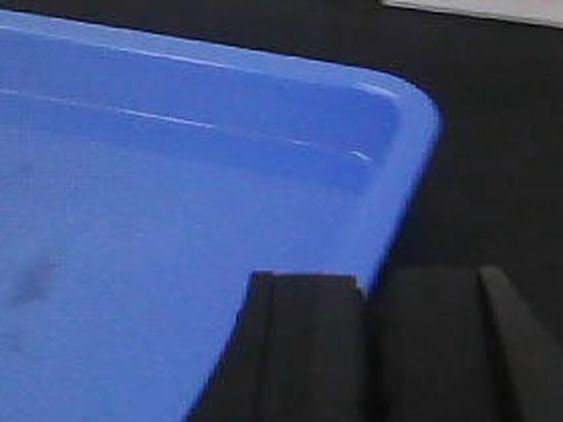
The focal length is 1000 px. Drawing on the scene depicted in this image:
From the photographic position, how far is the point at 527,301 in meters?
0.356

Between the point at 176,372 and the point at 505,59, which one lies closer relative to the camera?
the point at 176,372

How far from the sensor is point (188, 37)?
508mm

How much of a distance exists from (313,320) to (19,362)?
26.3 cm

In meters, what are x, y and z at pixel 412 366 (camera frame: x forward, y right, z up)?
(0.098, 0.013, -0.015)

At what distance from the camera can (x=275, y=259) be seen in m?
0.377

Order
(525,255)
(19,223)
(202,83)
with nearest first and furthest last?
(525,255) < (19,223) < (202,83)

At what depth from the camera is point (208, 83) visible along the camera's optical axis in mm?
432

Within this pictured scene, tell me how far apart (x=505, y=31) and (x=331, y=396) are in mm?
432

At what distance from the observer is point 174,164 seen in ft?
1.395

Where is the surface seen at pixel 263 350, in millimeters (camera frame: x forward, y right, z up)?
(100, -2, -13)

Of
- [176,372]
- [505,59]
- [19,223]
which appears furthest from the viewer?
[505,59]

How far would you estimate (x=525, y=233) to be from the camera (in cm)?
38.3

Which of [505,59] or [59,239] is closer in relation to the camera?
[59,239]

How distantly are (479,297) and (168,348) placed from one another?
250mm

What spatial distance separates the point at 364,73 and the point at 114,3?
0.186 meters

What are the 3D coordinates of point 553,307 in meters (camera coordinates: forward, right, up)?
(0.353, 0.096, -0.034)

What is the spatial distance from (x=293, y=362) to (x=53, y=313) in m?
0.281

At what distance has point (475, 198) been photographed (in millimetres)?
401

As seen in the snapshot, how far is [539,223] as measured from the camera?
1.267ft

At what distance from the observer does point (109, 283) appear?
375 millimetres

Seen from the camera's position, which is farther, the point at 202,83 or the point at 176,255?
the point at 202,83
